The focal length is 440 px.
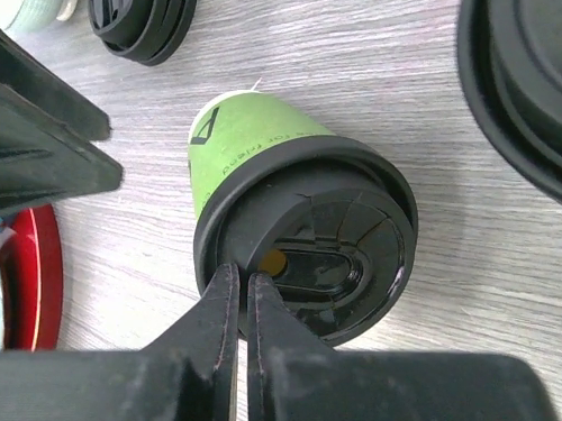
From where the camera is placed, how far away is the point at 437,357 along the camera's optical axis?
35 mm

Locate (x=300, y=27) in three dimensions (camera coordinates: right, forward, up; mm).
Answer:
(11, 269, 110)

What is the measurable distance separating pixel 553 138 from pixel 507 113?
0.47 inches

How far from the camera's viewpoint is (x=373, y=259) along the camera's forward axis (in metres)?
0.147

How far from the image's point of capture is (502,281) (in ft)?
0.630

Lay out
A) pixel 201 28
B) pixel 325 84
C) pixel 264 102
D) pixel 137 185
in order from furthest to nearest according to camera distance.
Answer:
pixel 137 185, pixel 201 28, pixel 325 84, pixel 264 102

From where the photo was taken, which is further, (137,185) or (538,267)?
(137,185)

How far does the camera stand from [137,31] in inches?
12.62

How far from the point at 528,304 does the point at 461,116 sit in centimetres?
8.8

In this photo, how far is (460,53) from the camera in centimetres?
10.1

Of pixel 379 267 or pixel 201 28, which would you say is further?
pixel 201 28

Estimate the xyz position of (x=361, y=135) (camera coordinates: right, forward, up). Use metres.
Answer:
(0.042, 0.239, 0.040)

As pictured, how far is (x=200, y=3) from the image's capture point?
0.327 metres

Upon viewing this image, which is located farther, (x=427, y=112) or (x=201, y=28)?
(x=201, y=28)

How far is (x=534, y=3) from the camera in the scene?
82mm

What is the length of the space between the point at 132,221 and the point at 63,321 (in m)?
0.150

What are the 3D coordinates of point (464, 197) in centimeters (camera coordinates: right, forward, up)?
(8.3, 20.5, 0.6)

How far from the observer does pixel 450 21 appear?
215 millimetres

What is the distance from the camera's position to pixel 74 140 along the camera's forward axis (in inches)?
7.44

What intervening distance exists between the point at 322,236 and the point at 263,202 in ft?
0.070

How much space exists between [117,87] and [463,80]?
13.90 inches

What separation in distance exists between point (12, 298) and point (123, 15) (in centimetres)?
36.1

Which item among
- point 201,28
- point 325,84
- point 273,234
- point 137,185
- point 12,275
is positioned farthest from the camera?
point 12,275
